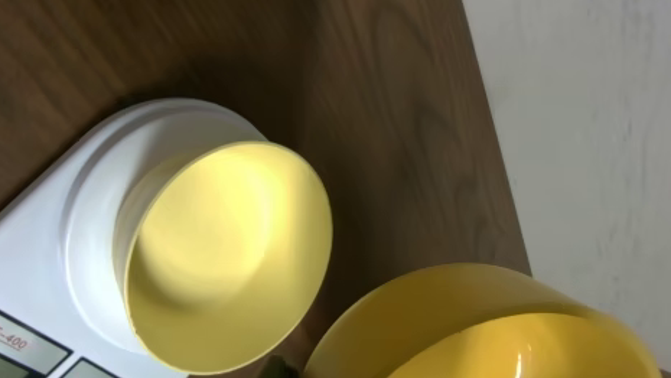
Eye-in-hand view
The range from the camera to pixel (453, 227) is 0.559 m.
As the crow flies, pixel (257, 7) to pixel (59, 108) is 0.133 m.
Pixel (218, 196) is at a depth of 0.255 m.
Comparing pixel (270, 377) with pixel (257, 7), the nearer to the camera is pixel (270, 377).
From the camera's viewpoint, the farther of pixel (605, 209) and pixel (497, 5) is pixel (605, 209).
